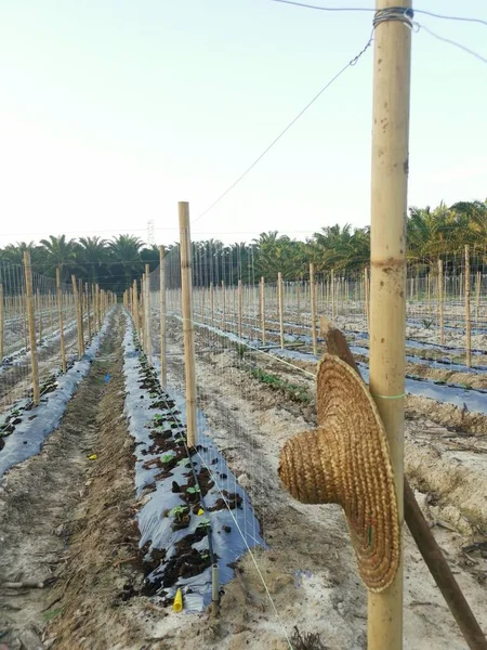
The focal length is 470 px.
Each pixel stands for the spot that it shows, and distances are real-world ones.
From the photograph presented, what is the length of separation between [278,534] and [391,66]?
3287mm

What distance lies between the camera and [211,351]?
38.9 feet

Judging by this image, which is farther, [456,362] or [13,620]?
[456,362]

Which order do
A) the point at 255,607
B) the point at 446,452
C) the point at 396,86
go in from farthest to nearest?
the point at 446,452, the point at 255,607, the point at 396,86

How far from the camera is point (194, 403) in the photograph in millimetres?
4758

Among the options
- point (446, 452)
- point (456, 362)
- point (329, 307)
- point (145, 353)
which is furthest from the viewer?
point (329, 307)

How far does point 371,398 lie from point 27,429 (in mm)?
6169

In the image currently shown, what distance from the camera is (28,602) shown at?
319 centimetres

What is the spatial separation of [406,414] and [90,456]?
4.39 meters

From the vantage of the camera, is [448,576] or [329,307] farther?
[329,307]

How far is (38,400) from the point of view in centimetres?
748

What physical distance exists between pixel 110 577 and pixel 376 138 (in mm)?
3172

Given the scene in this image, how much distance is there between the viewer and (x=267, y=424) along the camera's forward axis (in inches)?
265

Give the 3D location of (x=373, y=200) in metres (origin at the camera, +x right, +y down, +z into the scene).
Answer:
(0.35, -0.33, 1.24)

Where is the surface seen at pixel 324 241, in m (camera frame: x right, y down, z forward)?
(5.00, -5.20, 28.94)

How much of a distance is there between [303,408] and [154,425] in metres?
2.37

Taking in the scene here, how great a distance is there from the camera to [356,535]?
137 cm

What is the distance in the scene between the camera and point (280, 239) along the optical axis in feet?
114

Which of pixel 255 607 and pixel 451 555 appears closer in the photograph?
pixel 255 607

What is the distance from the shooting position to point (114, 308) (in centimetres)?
5144

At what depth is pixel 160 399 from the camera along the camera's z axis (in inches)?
289

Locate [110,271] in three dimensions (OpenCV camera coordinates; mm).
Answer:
(-13880, -5609, 48875)

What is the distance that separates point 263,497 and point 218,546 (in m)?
1.09
